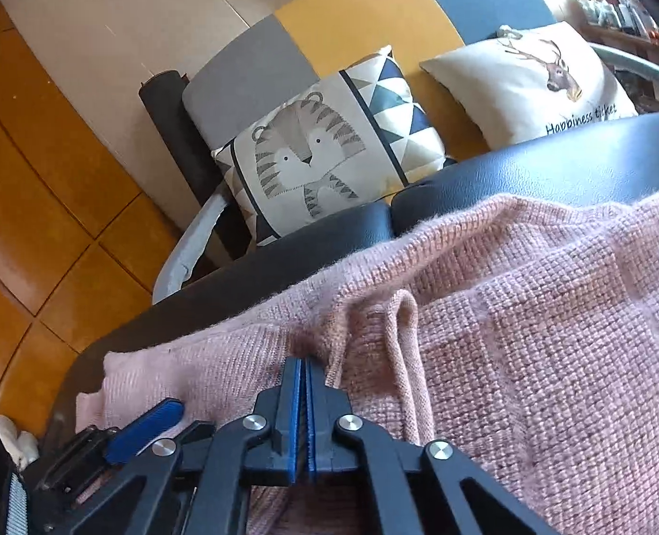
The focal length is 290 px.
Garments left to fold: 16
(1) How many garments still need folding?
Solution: 16 garments
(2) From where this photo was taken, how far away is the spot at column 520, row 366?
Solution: About 8.2 cm.
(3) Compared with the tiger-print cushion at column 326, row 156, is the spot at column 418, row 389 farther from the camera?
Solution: Nope.
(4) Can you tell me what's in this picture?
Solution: A black gripper is pressed against a pink knit garment draped over a dark seat, with two printed cushions on a chair behind it and an orange tiled floor to the side.
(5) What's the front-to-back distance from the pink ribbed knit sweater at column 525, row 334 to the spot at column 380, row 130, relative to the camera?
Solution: About 46.6 cm.
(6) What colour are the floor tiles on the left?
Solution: The floor tiles are orange-brown.
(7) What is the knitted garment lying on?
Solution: A dark, leather-like seat.
